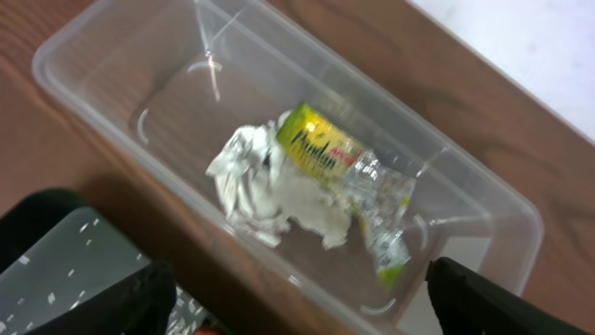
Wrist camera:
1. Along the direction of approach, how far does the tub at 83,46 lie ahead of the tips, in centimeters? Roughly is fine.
13 centimeters along the approach axis.
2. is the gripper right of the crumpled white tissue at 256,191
Yes
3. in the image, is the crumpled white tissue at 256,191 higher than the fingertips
Yes.
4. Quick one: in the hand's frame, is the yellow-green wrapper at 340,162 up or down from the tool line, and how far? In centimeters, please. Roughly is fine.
The gripper should go 3 centimeters down.
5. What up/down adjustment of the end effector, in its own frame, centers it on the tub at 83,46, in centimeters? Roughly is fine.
You'd move 6 centimeters up.
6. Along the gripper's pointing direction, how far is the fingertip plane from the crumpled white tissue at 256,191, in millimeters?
142 millimeters from the fingertips.
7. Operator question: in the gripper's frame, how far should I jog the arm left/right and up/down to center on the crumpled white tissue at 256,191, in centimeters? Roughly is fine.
You'd move 4 centimeters left and 5 centimeters down.
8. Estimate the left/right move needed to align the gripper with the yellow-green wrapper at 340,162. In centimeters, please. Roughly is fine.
About 3 centimeters right.
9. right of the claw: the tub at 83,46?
No
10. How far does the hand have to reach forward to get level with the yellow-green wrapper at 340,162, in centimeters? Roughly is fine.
Roughly 15 centimeters ahead of the tips.
